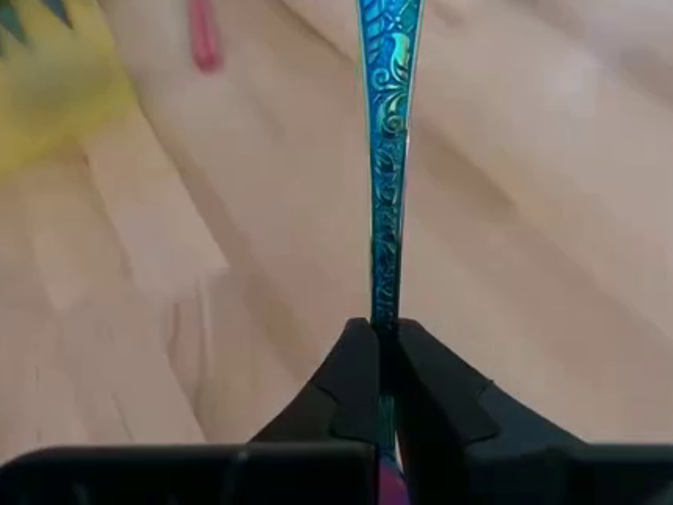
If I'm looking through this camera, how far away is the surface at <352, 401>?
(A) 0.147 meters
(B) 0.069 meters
B
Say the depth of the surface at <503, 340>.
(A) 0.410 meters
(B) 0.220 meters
B
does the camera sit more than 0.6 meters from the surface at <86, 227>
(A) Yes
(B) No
B
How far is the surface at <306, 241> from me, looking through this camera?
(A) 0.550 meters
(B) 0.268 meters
B
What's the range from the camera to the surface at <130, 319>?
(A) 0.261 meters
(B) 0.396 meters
A
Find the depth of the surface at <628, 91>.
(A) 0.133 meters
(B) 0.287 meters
B
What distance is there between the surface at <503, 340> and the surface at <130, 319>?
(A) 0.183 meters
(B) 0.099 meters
A
